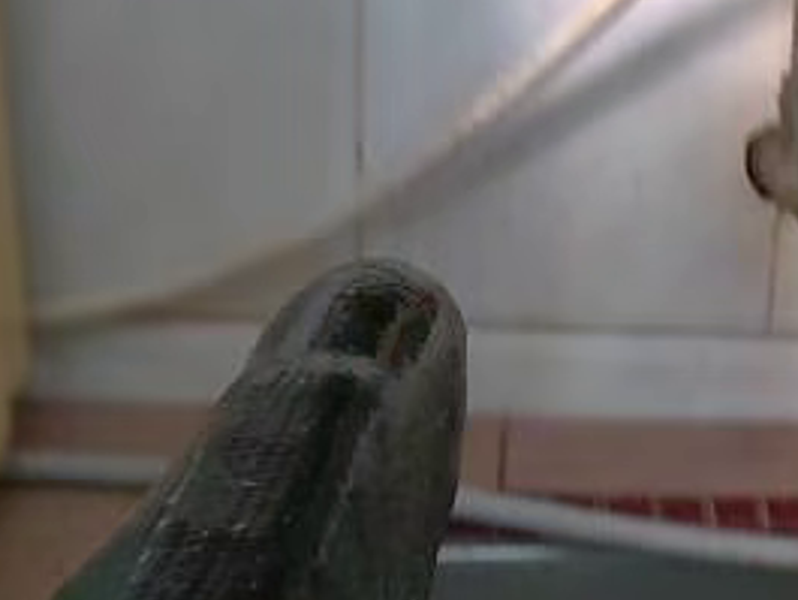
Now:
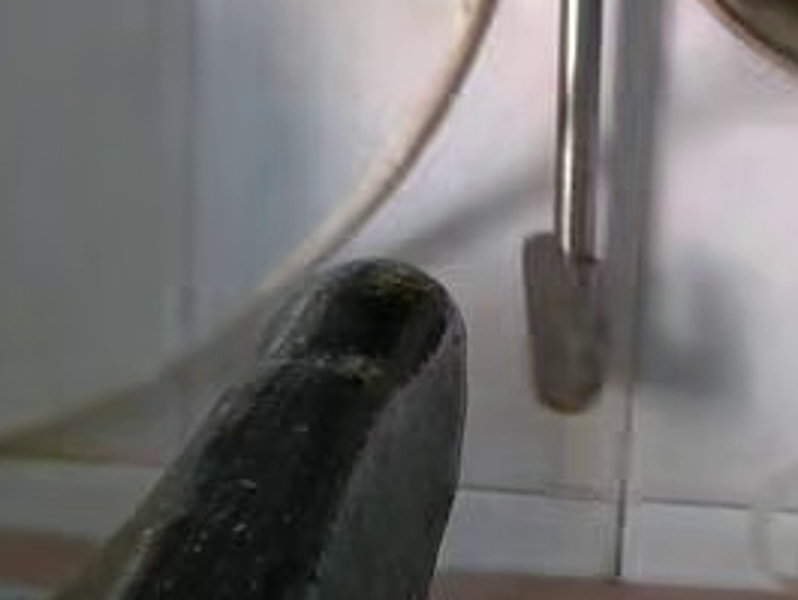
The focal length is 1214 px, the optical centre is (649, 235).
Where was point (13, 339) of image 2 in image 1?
[165, 189]
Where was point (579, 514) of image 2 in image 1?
[795, 354]
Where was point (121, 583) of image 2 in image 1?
on the gripper
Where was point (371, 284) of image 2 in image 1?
on the gripper
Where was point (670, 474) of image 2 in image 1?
out of view
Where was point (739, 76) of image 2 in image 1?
out of view
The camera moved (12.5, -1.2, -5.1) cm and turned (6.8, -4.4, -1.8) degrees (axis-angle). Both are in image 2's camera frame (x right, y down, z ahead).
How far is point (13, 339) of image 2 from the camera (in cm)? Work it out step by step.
In image 1: (165, 189)
Lens distortion: small
Corrected for the turn = (165, 189) rotated by (-6.8, 4.4, 1.8) degrees = (269, 319)
Parallax in x = 269 - 13 = 256 px
Pixels from centre = 269 - 649 = -380 px
Depth = (focal length * move right - pixels from centre * move ahead) / parallax = (1214 * 12.5 - (-380) * (-5.1)) / 256 = (15175 - 1938) / 256 = 13237 / 256 = 51.7 cm
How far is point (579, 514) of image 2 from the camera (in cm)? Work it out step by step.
In image 1: (795, 354)
Lens distortion: small
Corrected for the turn = (795, 354) rotated by (-6.8, 4.4, 1.8) degrees = (888, 511)
Parallax in x = 888 - 579 = 309 px
Pixels from centre = 888 - 649 = 239 px
Depth = (focal length * move right - pixels from centre * move ahead) / parallax = (1214 * 12.5 - 239 * (-5.1)) / 309 = (15175 - (-1218.9)) / 309 = 16393.9 / 309 = 53.1 cm
